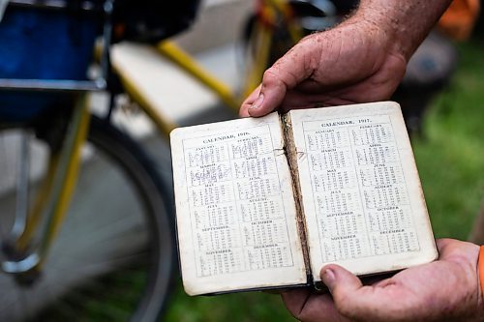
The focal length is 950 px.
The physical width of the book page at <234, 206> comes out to 8.0cm.
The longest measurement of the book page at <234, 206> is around 11.3cm.
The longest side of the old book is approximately 16.7cm.
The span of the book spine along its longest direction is 12.0cm.
